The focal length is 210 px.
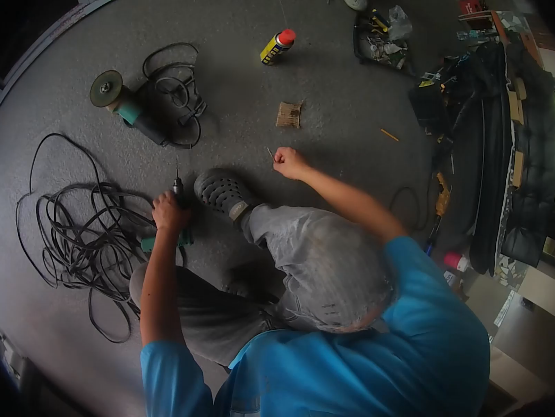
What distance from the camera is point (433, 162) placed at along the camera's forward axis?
2.961ft

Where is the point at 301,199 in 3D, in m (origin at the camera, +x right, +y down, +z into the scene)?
(0.082, -0.031, 0.715)

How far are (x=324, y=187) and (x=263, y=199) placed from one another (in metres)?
0.243

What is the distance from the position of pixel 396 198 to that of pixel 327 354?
33.89 inches

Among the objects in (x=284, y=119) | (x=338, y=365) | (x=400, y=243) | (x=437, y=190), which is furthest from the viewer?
(x=437, y=190)

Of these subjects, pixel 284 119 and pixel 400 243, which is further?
pixel 284 119

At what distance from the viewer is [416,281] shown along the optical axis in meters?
0.204

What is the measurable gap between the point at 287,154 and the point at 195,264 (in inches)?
17.09

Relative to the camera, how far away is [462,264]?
1.106m

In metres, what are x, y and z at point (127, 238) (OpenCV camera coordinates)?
(-0.446, 0.085, 0.511)

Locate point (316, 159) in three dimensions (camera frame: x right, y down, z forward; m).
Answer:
(0.128, -0.160, 0.679)

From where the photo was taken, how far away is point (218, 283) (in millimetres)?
666

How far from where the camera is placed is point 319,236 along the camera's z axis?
23.0cm

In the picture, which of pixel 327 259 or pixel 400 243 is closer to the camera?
pixel 327 259

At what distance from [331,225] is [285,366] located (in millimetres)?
185

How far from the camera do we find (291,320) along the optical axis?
361mm

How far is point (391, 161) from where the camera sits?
31.30 inches

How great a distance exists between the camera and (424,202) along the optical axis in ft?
3.132

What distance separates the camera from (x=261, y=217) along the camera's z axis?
42.5cm

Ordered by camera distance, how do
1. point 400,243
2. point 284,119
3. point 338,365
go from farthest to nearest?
point 284,119 > point 400,243 > point 338,365

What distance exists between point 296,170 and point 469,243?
1.797m

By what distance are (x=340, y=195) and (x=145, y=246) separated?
53.4cm
